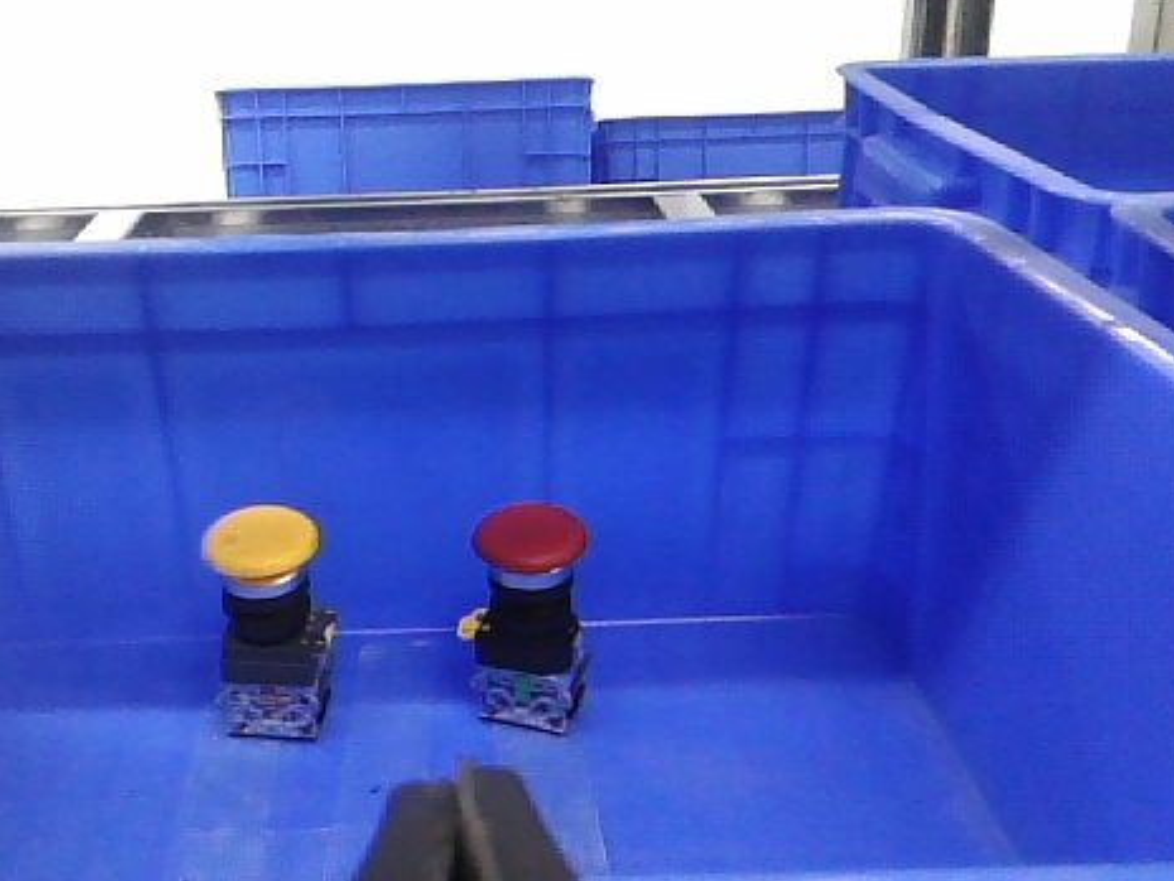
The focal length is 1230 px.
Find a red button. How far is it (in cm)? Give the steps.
Location: (528, 538)
Opposite edges: (473, 537), (587, 537)
Apparent size = 587 - 473 = 114 px
Real size ≈ 3.6 cm
Distance from the camera = focal length * real size / apparent size = 1230 * 3.6 / 114 = 38.8 cm
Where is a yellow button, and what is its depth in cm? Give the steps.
Location: (266, 538)
Opposite edges: (203, 542), (319, 542)
Apparent size = 319 - 203 = 116 px
Real size ≈ 3.7 cm
Distance from the camera = focal length * real size / apparent size = 1230 * 3.7 / 116 = 39.2 cm
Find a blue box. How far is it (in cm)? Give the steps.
Location: (523, 130)
Opposite edges: (222, 143), (588, 131)
Apparent size = sqrt((588 - 222)^2 + (143 - 131)^2) = 366 px
Real size ≈ 34.8 cm
Distance from the camera = focal length * real size / apparent size = 1230 * 34.8 / 366 = 117.0 cm
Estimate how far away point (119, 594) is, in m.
0.467
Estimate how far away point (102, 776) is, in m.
0.410
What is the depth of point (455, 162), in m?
1.187
